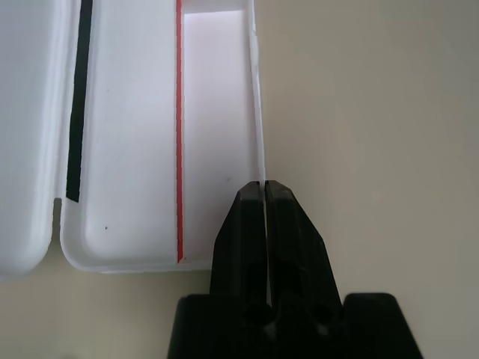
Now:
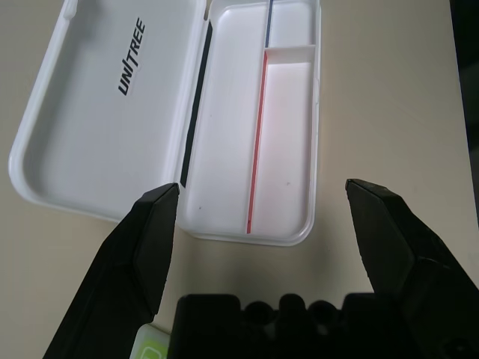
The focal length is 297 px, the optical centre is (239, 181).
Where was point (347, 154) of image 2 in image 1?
[452, 169]
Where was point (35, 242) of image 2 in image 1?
out of view
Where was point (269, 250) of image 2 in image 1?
hidden
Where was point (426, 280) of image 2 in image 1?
on the gripper
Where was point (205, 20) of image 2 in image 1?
out of view
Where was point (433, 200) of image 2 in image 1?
out of view
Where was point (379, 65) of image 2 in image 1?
out of view
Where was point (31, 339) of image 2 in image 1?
out of view
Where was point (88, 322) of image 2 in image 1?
on the gripper
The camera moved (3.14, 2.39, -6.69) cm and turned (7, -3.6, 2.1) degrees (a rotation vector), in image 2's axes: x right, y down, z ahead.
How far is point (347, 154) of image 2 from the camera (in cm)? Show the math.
Same point in image 1: (452, 169)
Lens distortion: small
Without the rotation = (452, 169) rotated by (-7, 3.6, -2.1) degrees = (482, 197)
Parallax in x = 482 - 347 = 135 px
Pixels from centre = 482 - 239 = 243 px
Depth = (focal length * move right - pixels from centre * move ahead) / parallax = (297 * 3.14 - 243 * (-6.69)) / 135 = (932.58 - (-1625.67)) / 135 = 2558.25 / 135 = 18.9 cm
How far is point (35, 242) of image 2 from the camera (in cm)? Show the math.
Same point in image 1: out of view, so can't triangulate
Depth ~ 20.2 cm
